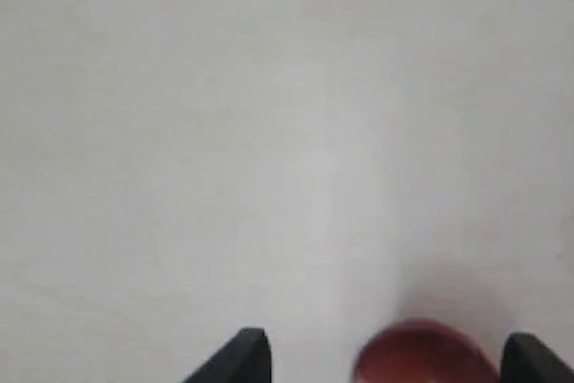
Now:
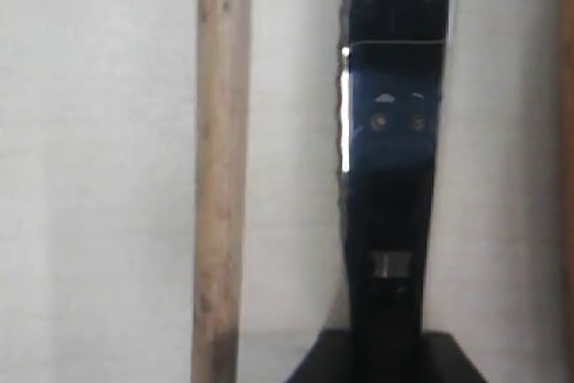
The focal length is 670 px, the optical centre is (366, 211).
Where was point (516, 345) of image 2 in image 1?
out of view
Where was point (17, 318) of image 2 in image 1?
out of view
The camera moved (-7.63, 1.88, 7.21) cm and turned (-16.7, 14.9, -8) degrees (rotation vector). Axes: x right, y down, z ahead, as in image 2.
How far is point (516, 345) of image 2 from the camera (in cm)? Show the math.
Same point in image 1: out of view, so can't triangulate
Estimated depth ≈ 11.3 cm
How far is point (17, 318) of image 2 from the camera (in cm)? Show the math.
Same point in image 1: out of view, so can't triangulate
Estimated depth ≈ 11.4 cm
